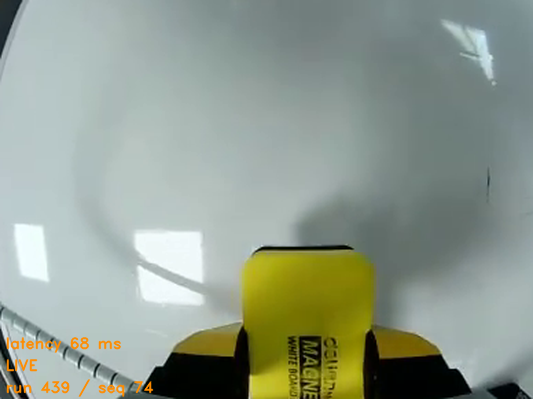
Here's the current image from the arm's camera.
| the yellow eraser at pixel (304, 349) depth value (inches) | 3.5 |
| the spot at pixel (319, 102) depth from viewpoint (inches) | 6.2 |
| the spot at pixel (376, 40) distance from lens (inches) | 6.0 |
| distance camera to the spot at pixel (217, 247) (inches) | 6.5 |
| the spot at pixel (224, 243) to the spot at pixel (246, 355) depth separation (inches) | 2.9 |
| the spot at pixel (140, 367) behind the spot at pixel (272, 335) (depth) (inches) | 3.3 |
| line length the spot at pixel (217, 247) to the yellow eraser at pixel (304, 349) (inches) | 3.5 |
